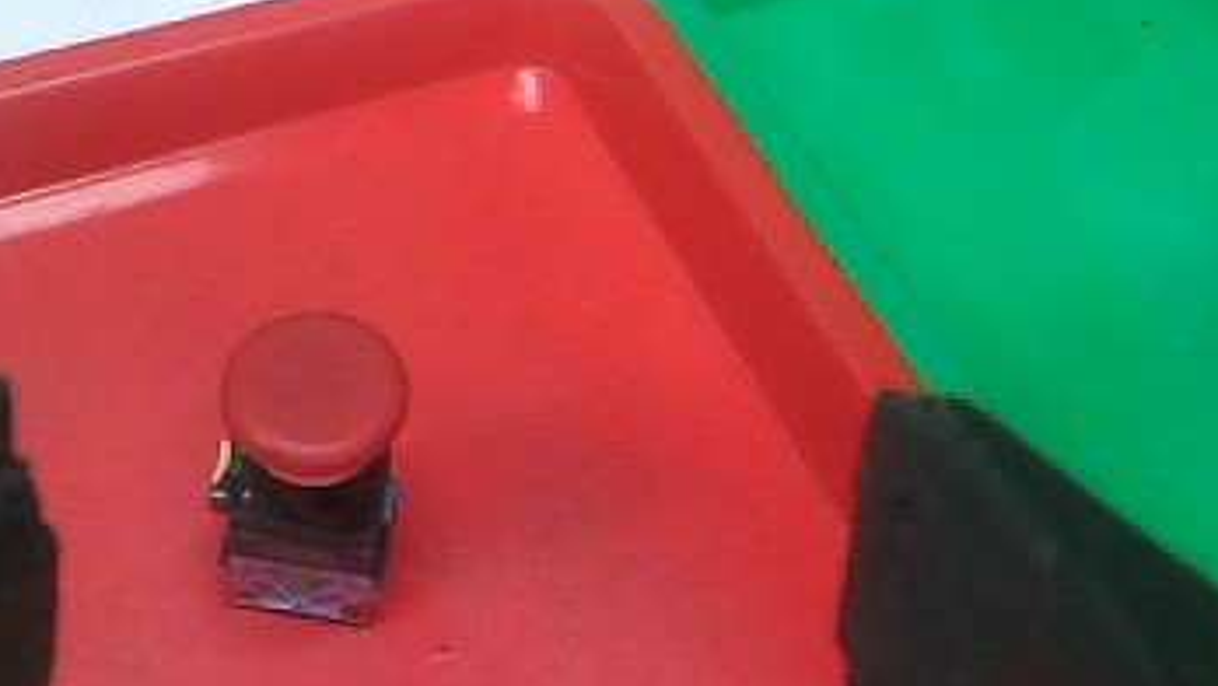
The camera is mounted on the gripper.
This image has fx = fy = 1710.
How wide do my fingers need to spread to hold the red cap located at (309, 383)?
3.7cm
